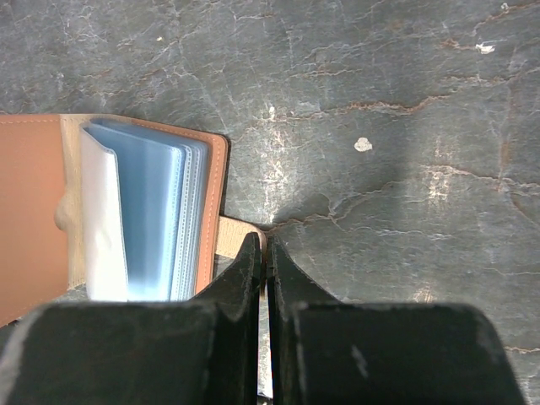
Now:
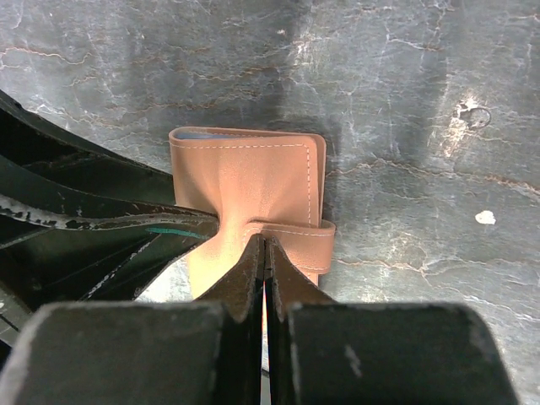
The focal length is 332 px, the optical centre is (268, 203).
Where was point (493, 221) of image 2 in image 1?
[370, 146]
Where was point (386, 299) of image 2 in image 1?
[312, 259]
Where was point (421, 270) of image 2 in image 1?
[330, 216]
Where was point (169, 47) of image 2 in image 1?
[82, 78]
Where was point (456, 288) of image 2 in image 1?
[367, 226]
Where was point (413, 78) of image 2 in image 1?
[263, 43]
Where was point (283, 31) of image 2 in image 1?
[160, 38]
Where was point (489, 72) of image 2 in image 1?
[316, 20]
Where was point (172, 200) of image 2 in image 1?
hidden
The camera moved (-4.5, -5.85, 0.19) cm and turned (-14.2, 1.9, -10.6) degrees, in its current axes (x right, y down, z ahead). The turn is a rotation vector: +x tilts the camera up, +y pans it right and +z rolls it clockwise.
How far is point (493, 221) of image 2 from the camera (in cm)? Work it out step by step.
Same point in image 1: (370, 146)
Lens distortion: small
With the camera's turn undone = (370, 146) rotated by (14.2, -1.9, 10.6) degrees = (382, 78)
Disparity in y = 78 - 221 = -143 px
Pixels from centre = 78 - 203 = -125 px
Depth = (focal length × move down - pixels from centre × move ahead) / disparity = (332 × (-5.85) - (-125) × 0.19) / (-143) = (-1942.2 - (-23.75)) / (-143) = -1918.45 / (-143) = 13.4 cm
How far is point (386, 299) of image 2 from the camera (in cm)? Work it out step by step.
Same point in image 1: (312, 259)
Lens distortion: small
With the camera's turn undone = (312, 259) rotated by (14.2, -1.9, 10.6) degrees = (297, 183)
Disparity in y = 183 - 299 = -116 px
Pixels from centre = 183 - 203 = -20 px
Depth = (focal length × move down - pixels from centre × move ahead) / disparity = (332 × (-5.85) - (-20) × 0.19) / (-116) = (-1942.2 - (-3.8)) / (-116) = -1938.4 / (-116) = 16.7 cm
